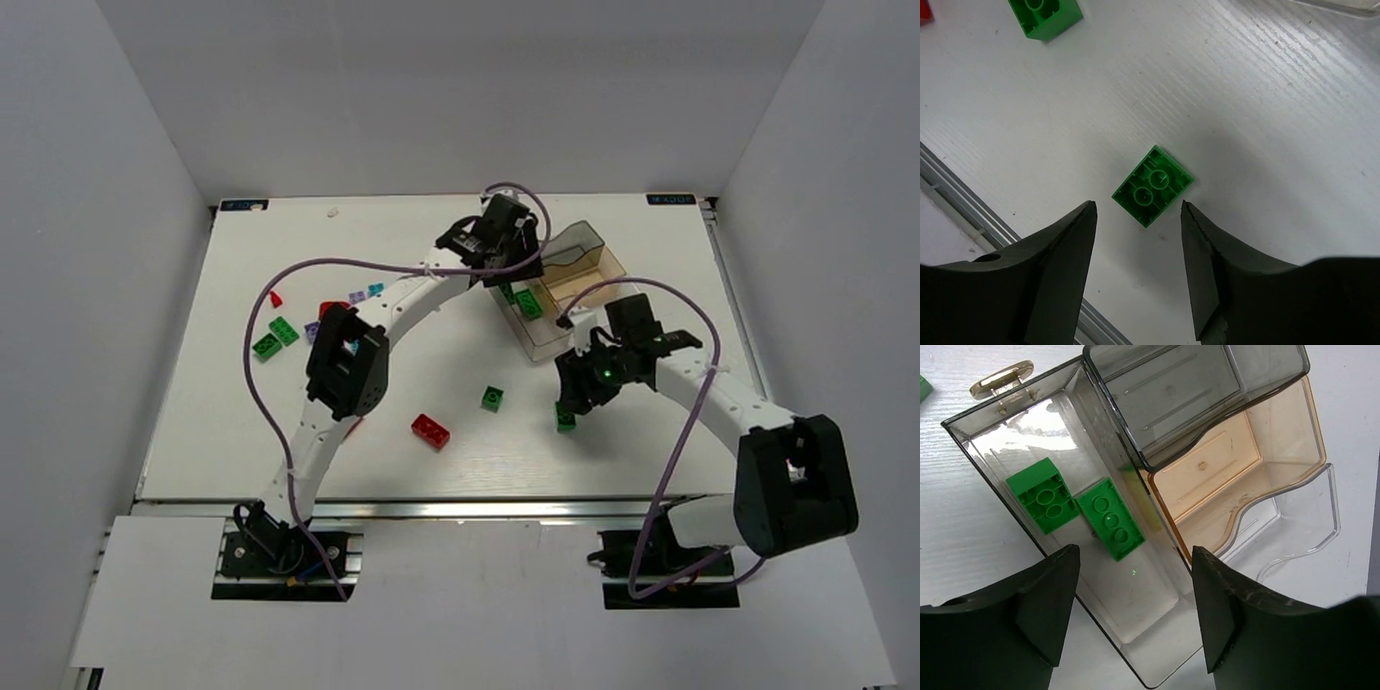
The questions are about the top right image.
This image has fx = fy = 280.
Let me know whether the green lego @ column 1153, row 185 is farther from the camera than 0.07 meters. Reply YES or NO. YES
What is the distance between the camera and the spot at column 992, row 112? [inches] 8.7 inches, roughly.
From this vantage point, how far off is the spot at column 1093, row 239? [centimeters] Its depth is about 14.1 centimeters.
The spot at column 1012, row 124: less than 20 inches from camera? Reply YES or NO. YES
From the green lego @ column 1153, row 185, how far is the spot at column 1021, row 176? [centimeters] Estimated: 12.3 centimeters.
